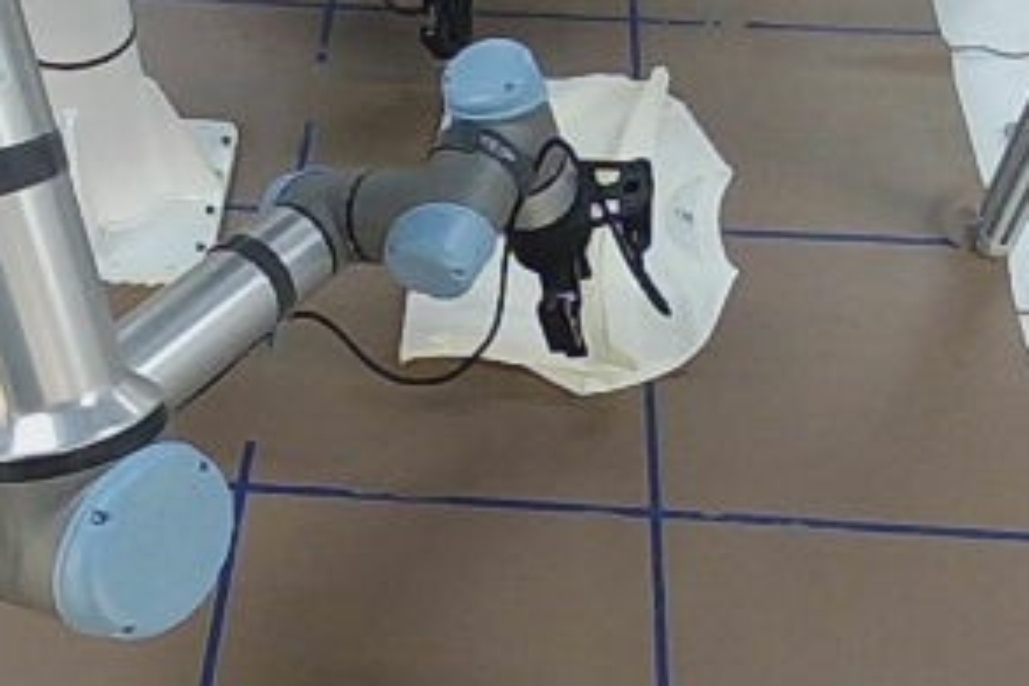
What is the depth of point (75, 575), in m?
0.708
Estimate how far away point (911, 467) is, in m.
1.266
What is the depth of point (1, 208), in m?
0.656
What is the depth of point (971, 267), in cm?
141.9
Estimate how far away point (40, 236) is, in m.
0.671
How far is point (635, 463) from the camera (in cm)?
126.8
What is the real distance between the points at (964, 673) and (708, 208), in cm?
61.7
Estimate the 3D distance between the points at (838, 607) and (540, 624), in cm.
27.4
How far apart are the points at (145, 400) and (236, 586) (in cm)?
47.5
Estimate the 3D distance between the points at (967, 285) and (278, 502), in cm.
79.0
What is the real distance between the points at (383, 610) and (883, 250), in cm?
73.1
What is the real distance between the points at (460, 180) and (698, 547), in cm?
43.8
